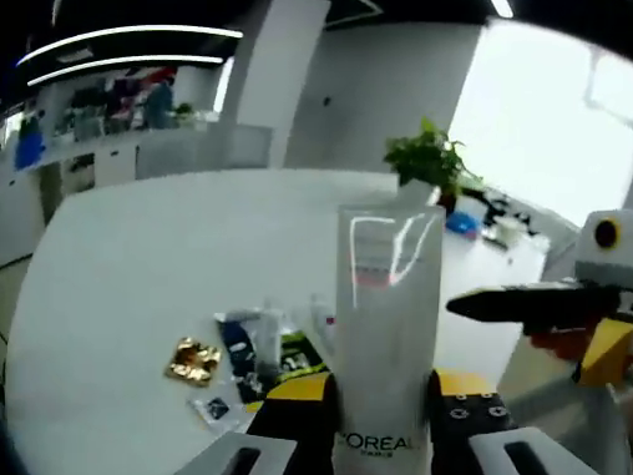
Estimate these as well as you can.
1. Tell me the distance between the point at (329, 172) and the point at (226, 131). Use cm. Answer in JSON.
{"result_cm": 99}
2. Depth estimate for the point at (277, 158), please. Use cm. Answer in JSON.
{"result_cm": 296}
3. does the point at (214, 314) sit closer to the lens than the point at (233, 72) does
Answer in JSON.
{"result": true}
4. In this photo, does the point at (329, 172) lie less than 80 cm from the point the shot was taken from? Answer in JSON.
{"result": false}
